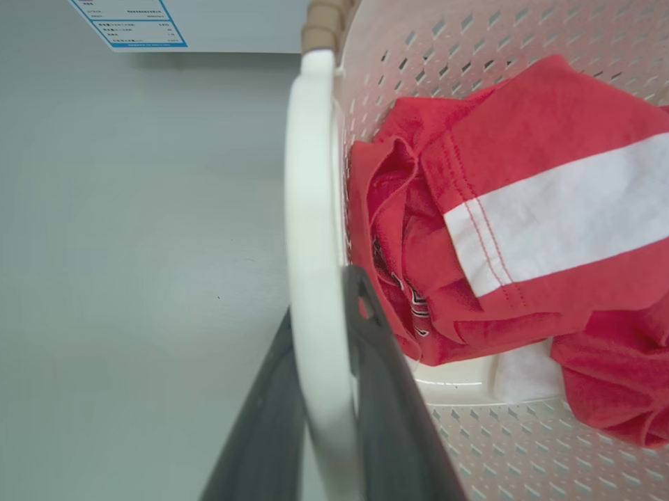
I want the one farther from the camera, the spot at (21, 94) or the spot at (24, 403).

the spot at (21, 94)

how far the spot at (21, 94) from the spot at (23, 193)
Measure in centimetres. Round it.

~8 cm

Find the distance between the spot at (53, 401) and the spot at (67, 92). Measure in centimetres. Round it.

~25 cm

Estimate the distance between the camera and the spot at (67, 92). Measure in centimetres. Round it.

~27 cm

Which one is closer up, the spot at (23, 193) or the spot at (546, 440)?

the spot at (546, 440)

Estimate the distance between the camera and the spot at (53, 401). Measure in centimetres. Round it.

~24 cm

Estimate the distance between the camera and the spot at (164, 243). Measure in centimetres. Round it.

~27 cm

